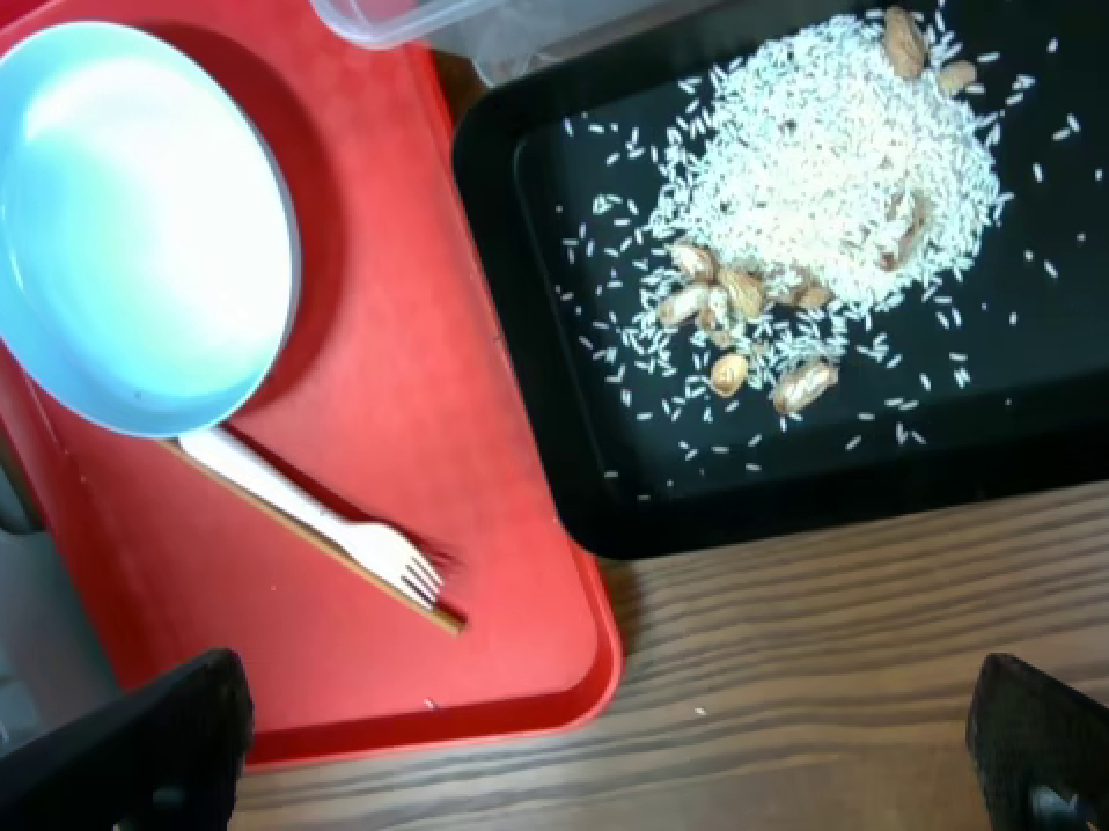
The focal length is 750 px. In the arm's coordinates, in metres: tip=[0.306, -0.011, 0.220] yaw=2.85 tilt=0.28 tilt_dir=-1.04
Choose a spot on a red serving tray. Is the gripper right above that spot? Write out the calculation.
Red serving tray: at (387, 410)
Spot straight below the gripper: (724, 369)
Offset right in the image ≈ -0.157 m
Offset up in the image ≈ -0.027 m
Image right, in the arm's axes = (cos(yaw), sin(yaw)) = (cos(2.85), sin(2.85)) = (-0.958, 0.287)
Image up, in the arm's axes = (-sin(yaw), cos(yaw)) = (-0.287, -0.958)
Move = offset right × image right + offset up × image up = -0.157 × (-0.958, 0.287) + (-0.027) × (-0.287, -0.958) = (0.158, -0.019) m
Goal = tip + move = (0.306, -0.011) + (0.158, -0.019) = (0.464, -0.030) m
Length of the move = √(0.158² + (-0.019)²) = 0.159 m
Lined up (within 0.02 m)? 0.159 ≥ 0.02, so no
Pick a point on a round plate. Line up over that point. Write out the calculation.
Round plate: at (123, 204)
Spot straight below the gripper: (724, 369)
Offset right in the image ≈ -0.287 m
Offset up in the image ≈ 0.067 m
Image right, in the arm's axes = (cos(yaw), sin(yaw)) = (cos(2.85), sin(2.85)) = (-0.958, 0.287)
Image up, in the arm's axes = (-sin(yaw), cos(yaw)) = (-0.287, -0.958)
Move = offset right × image right + offset up × image up = -0.287 × (-0.958, 0.287) + 0.067 × (-0.287, -0.958) = (0.256, -0.147) m
Goal = tip + move = (0.306, -0.011) + (0.256, -0.147) = (0.562, -0.158) m
Length of the move = √(0.256² + (-0.147)²) = 0.295 m
Lined up to begin with (within 0.02 m)? 0.295 ≥ 0.02, so no
